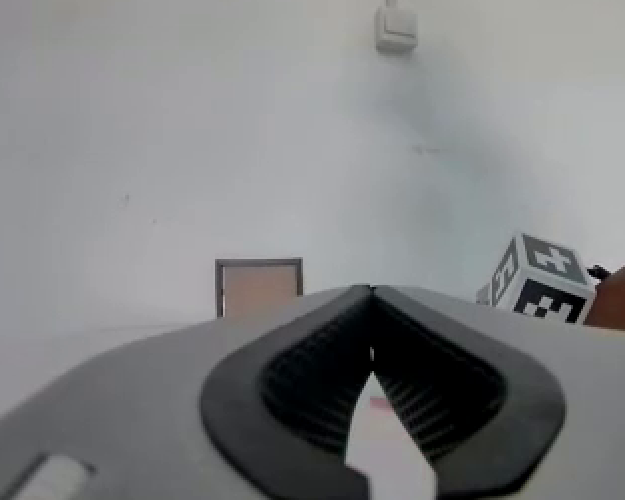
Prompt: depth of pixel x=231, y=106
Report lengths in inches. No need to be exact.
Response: 21in

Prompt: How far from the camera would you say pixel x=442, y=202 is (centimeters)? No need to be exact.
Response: 61cm

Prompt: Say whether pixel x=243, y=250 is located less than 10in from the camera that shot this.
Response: No

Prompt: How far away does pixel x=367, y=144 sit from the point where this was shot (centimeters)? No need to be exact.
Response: 58cm

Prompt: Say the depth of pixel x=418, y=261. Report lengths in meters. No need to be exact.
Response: 0.63m

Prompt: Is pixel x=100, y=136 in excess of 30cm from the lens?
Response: Yes

